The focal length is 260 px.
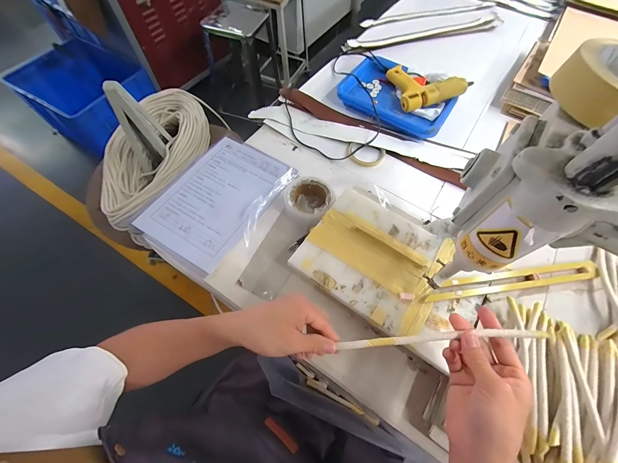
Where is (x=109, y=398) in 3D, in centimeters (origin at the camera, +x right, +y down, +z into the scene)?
(-23.4, 19.7, 30.9)

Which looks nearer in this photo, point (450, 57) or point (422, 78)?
point (422, 78)

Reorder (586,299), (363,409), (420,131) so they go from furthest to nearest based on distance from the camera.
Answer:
(420,131) → (363,409) → (586,299)

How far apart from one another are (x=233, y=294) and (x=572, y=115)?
0.49 metres

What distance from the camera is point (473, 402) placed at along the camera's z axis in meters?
0.27

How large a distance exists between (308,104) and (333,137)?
0.13 meters

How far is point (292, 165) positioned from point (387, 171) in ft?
0.74

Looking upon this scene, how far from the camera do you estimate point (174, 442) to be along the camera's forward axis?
0.924 ft

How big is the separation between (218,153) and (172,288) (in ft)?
2.82

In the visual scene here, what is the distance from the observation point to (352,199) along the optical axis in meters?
0.51

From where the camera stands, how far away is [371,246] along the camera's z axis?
1.519 ft

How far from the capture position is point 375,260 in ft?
1.48

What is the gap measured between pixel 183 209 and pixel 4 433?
405 mm

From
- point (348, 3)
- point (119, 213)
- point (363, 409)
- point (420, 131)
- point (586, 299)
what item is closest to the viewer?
point (586, 299)

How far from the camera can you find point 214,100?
1.50 metres

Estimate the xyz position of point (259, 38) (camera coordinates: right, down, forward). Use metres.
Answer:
(-0.282, -1.108, 1.508)

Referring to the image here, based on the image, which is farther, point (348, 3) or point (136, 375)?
point (348, 3)

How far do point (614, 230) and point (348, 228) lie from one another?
0.32m

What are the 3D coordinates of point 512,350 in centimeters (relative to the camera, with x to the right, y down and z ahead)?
(23.0, 13.5, 29.7)

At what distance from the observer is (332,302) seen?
477 mm

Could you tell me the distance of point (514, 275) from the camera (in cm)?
43.8

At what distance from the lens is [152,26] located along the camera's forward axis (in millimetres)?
1244

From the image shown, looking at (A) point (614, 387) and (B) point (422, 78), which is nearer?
(A) point (614, 387)
